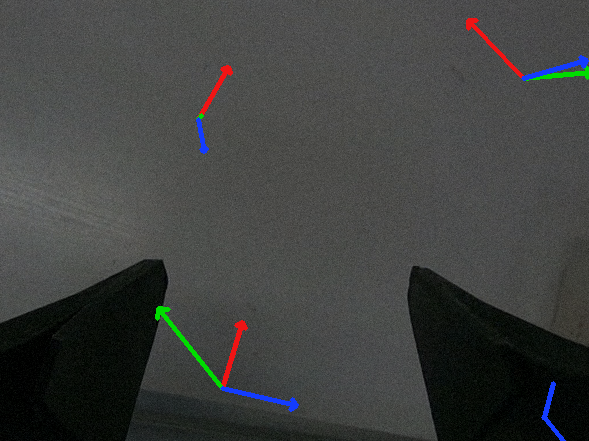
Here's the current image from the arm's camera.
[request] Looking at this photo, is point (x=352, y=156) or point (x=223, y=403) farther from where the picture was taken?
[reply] Point (x=352, y=156).
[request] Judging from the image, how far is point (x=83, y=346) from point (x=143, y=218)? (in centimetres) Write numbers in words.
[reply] Twenty-eight centimetres.
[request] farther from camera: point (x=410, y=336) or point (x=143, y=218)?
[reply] Point (x=410, y=336).
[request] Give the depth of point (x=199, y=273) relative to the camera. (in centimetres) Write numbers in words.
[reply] Thirty-eight centimetres.
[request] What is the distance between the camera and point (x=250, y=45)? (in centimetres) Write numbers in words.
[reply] Forty-one centimetres.
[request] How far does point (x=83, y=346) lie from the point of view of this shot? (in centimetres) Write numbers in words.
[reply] Ten centimetres.
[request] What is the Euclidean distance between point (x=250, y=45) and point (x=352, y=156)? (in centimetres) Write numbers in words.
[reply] Fourteen centimetres.
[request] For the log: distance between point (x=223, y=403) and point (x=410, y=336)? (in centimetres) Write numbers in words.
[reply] Nineteen centimetres.
